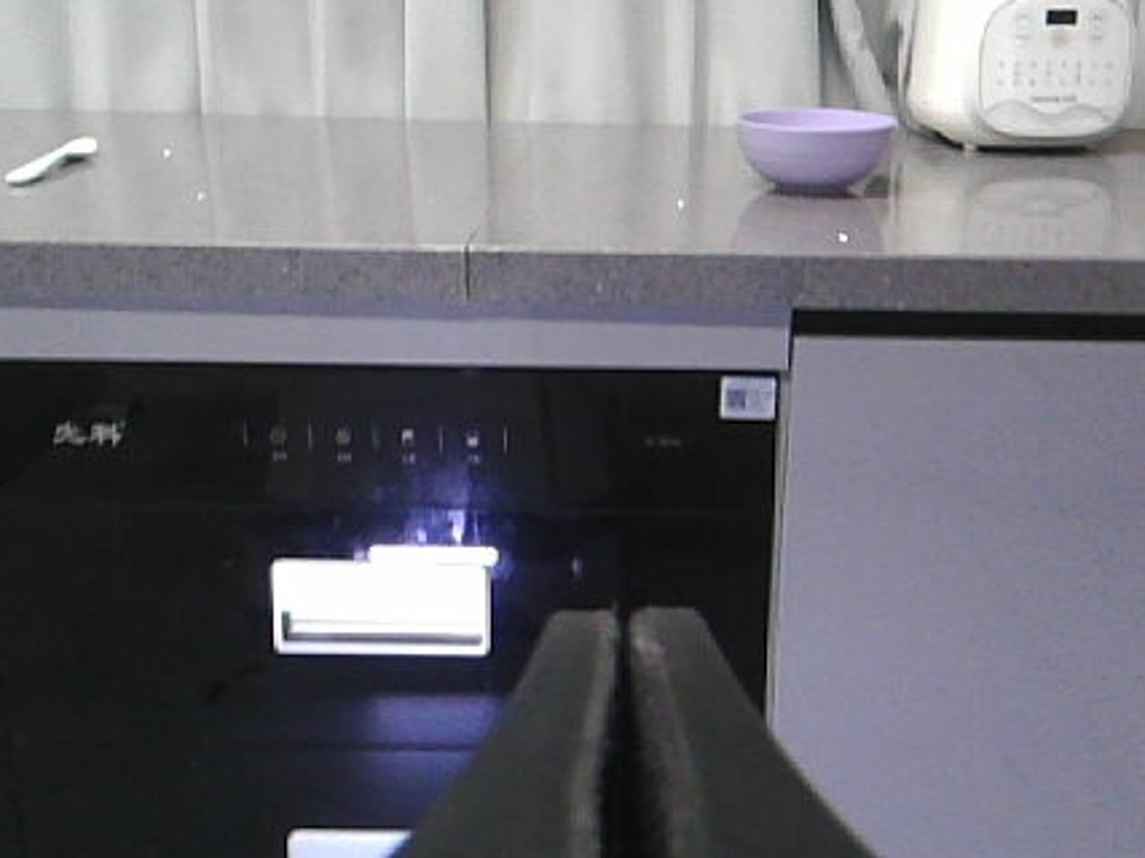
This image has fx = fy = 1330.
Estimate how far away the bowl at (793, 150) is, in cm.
108.1
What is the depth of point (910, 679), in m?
1.027
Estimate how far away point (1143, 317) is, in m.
0.928
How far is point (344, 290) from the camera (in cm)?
91.3
